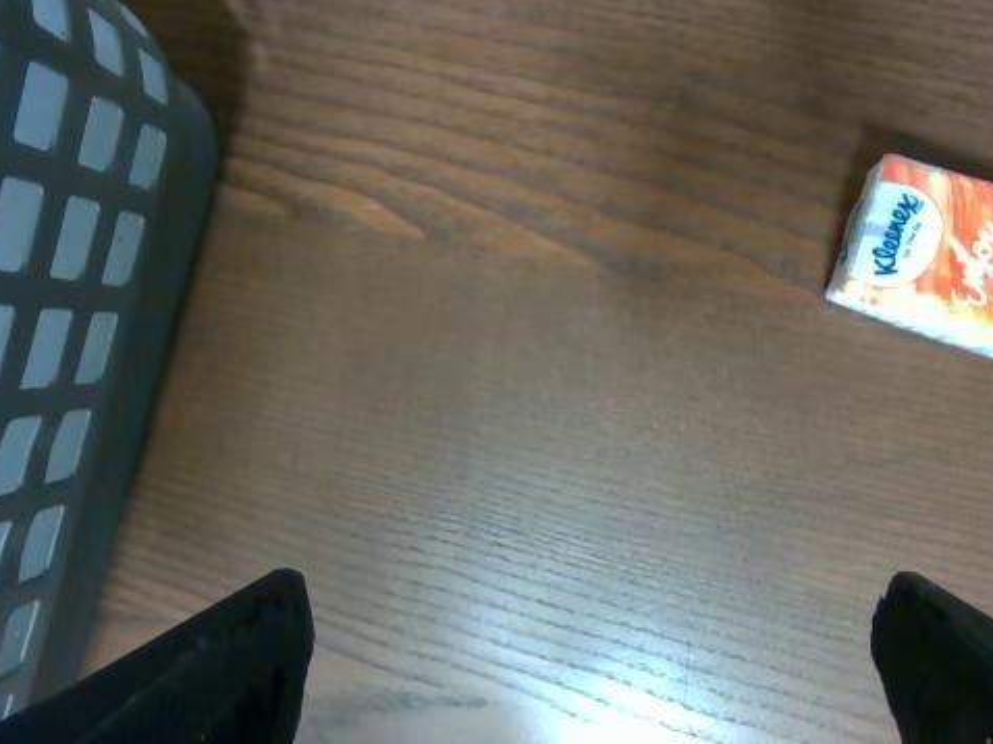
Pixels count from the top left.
Tell me how far the end effector's fingertips are from the orange pack. Answer: around 20.1 centimetres
